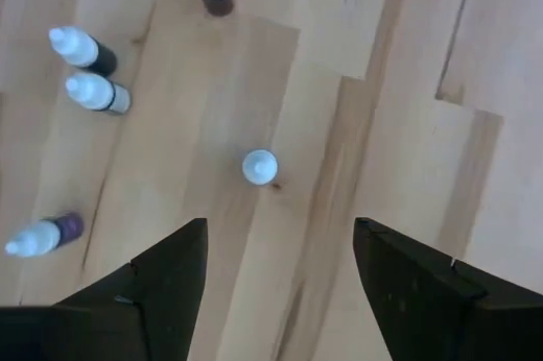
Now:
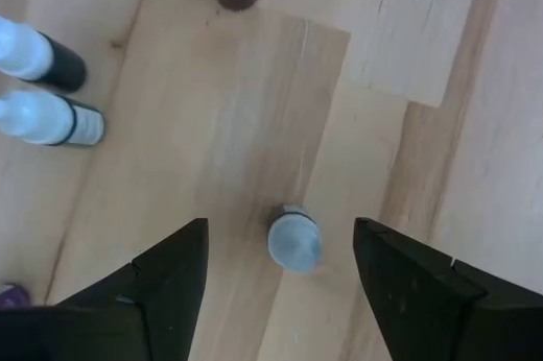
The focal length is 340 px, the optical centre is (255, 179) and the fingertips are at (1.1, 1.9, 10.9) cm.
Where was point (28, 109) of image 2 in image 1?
[89, 85]
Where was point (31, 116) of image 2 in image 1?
[91, 89]
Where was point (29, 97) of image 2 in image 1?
[89, 77]
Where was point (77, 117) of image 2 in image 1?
[115, 91]
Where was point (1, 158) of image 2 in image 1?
[58, 123]
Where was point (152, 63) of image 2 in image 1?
[162, 53]
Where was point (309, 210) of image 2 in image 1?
[275, 153]
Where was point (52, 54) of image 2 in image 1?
[98, 50]
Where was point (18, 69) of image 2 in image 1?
[79, 60]
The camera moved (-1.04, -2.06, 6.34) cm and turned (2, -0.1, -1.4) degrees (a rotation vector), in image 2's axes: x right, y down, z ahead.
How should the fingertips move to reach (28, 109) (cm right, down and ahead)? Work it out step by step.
Match in image 1: (89, 85)
Lens distortion: small
With the camera's turn undone = (89, 85) rotated by (-2, 0.1, 1.4) degrees = (93, 94)
Parallax in x = 93 − 28 = 65 px
Pixels from centre = 93 − 255 = -162 px
Depth = (focal length × move right − pixels from centre × move ahead) / parallax = (340 × (-1.04) − (-162) × 6.34) / 65 = (-353.6 − (-1027.08)) / 65 = 673.48 / 65 = 10.4 cm
Right of the camera = (x − centre x) × depth / focal length = (28 − 255) × 10.4 / 340 = -6.9 cm
Down from the camera = (y − centre y) × depth / focal length = (109 − 179) × 10.4 / 340 = -2.1 cm
Offset = (right, down, depth) − fingertips = (-6.9, -2.1, 10.4) − (1.1, 1.9, 10.9) = (-8.0, -4.0, -0.5) cm
Between the fingers? no
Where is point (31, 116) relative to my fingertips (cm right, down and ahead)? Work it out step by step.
Match in image 1: (91, 89)
Lens distortion: small
With the camera's turn undone = (91, 89) rotated by (-2, 0.1, 1.4) degrees = (95, 98)
Parallax in x = 95 − 31 = 64 px
Pixels from centre = 95 − 255 = -160 px
Depth = (focal length × move right − pixels from centre × move ahead) / parallax = (340 × (-1.04) − (-160) × 6.34) / 64 = (-353.6 − (-1014.4)) / 64 = 660.8 / 64 = 10.3 cm
Right of the camera = (x − centre x) × depth / focal length = (31 − 255) × 10.3 / 340 = -6.8 cm
Down from the camera = (y − centre y) × depth / focal length = (116 − 179) × 10.3 / 340 = -1.9 cm
Offset = (right, down, depth) − fingertips = (-6.8, -1.9, 10.3) − (1.1, 1.9, 10.9) = (-7.9, -3.8, -0.6) cm
Between the fingers? no
